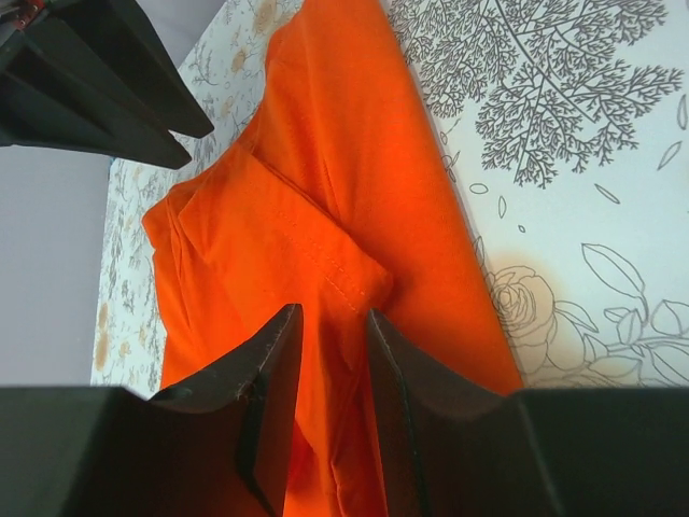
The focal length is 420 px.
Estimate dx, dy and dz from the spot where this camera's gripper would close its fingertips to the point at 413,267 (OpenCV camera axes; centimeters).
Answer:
(3.0, -1.6, 0.8)

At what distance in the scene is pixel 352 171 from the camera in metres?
0.183

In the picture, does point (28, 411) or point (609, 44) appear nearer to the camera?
point (28, 411)

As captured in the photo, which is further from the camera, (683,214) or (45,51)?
(45,51)

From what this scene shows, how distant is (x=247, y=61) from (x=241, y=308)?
0.666 feet

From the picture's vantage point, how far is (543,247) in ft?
0.437

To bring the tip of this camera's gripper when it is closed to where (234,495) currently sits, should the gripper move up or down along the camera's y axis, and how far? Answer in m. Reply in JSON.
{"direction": "down", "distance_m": 0.017}

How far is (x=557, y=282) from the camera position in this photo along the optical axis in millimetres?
128

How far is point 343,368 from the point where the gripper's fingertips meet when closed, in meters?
0.024

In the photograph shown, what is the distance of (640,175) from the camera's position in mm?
117

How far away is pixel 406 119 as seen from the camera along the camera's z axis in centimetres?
17.3

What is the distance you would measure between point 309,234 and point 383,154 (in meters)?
0.046

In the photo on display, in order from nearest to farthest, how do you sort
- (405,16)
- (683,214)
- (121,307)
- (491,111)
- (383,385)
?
(383,385) → (683,214) → (491,111) → (405,16) → (121,307)

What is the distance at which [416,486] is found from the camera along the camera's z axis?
6.3cm

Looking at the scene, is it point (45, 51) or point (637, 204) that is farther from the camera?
point (45, 51)

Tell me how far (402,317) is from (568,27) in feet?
0.373

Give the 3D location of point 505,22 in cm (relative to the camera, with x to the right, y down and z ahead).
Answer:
(6.4, -9.1, 15.8)

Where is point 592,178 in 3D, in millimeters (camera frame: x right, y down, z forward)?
(77, -25, 126)

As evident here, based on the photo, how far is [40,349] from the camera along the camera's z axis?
0.448m

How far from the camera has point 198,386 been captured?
76mm

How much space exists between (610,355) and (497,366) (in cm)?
3.1

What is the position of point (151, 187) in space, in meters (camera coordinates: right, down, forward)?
(-0.184, -0.074, 0.418)

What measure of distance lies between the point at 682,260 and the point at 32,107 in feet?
0.838

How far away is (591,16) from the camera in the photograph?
0.135 metres

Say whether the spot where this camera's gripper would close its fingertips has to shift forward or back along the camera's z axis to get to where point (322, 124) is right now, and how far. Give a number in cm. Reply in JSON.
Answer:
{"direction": "forward", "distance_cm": 4.3}

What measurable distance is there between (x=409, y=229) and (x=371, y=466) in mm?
87

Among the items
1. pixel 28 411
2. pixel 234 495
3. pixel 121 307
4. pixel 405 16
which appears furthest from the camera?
pixel 121 307
